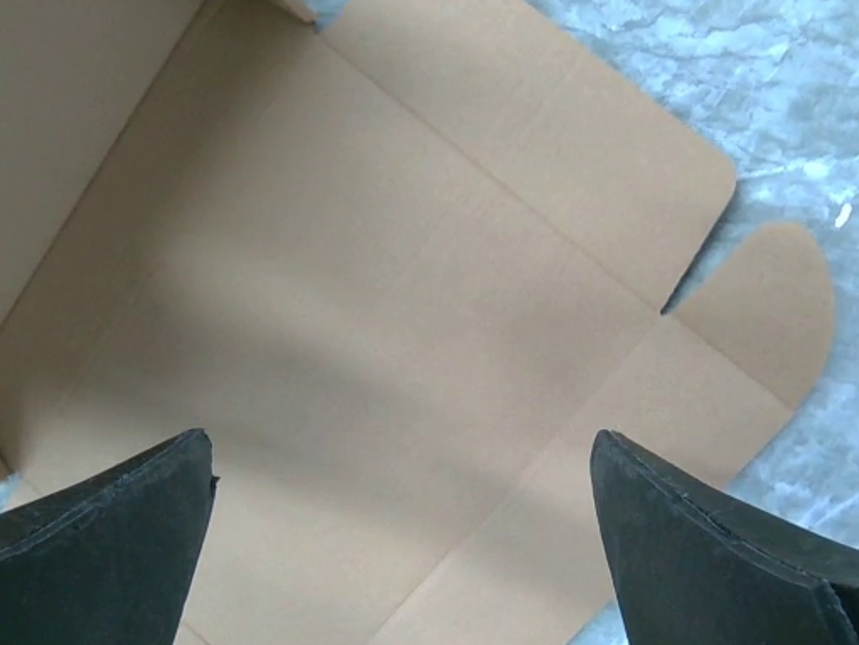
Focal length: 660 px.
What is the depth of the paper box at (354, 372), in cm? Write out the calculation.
Actual size ≈ 31.4 cm
Opposite edges: (11, 57), (604, 602)
Size in the image = √((604 - 11)² + (602 - 57)²) = 805 px
Distance = focal length × actual size / size in the image = 660 × 31.4 / 805 = 25.7 cm
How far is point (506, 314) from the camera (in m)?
0.276
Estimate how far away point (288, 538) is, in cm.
30.7
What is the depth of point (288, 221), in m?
0.294
